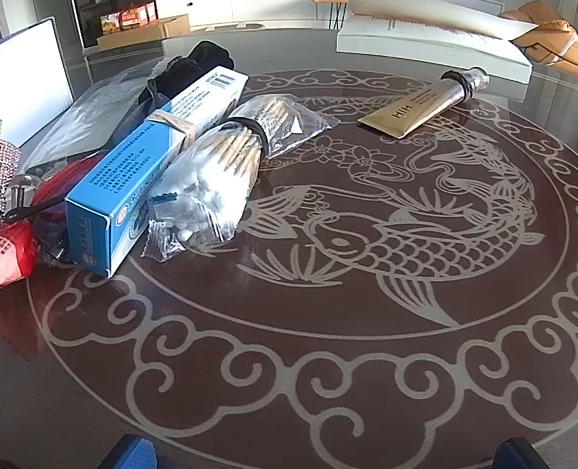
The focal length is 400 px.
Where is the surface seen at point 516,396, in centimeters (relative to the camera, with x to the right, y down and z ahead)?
(7.6, 5.1, 10.9)

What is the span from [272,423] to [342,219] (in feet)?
0.32

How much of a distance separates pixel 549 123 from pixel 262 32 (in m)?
0.37

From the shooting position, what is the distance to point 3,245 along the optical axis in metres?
0.14

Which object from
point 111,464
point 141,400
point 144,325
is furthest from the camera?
point 144,325

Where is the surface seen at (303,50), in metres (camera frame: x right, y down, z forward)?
(0.012, -0.200, 0.400)

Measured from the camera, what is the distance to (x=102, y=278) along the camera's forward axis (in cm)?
16.1

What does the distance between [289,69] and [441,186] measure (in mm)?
214

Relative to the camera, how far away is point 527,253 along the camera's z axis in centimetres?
15.9

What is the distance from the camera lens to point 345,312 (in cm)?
14.0

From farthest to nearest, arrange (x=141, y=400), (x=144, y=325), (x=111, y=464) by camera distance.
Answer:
(x=144, y=325) > (x=141, y=400) > (x=111, y=464)

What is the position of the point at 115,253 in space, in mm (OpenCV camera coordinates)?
(-71, 5, 153)

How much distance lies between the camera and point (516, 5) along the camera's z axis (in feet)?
6.66

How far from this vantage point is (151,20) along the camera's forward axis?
250.0 cm

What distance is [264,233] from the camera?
6.87 inches

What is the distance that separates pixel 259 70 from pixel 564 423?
0.35m

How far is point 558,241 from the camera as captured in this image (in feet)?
0.54

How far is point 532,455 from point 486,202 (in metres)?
0.14

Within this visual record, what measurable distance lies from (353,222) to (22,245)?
0.15m

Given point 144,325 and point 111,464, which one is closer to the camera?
point 111,464

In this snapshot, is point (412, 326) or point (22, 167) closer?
point (412, 326)

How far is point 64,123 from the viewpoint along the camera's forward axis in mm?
283

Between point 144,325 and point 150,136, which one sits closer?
point 144,325
